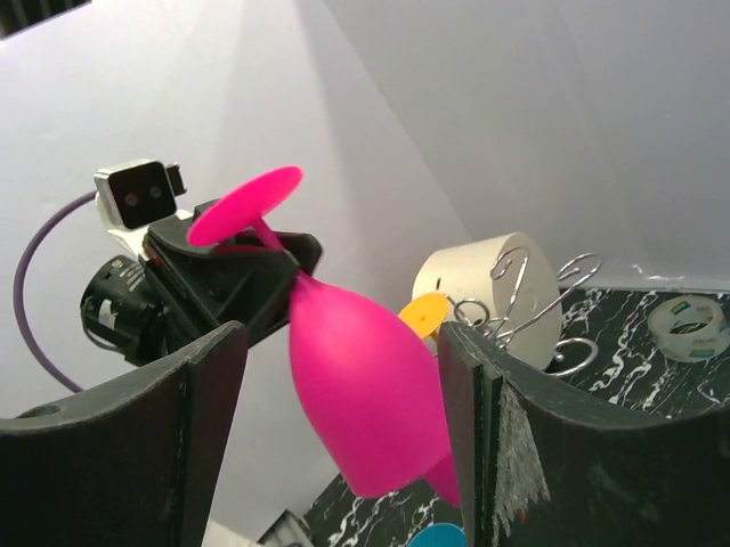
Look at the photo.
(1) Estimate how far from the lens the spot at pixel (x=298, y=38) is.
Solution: roughly 89.2cm
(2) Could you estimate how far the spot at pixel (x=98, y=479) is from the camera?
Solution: roughly 6.2cm
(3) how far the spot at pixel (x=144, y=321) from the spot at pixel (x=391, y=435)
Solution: roughly 22.8cm
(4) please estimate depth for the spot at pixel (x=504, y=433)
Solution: roughly 8.4cm
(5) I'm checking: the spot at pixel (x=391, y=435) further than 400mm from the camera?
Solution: no
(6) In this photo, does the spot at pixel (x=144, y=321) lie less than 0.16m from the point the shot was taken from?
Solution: no
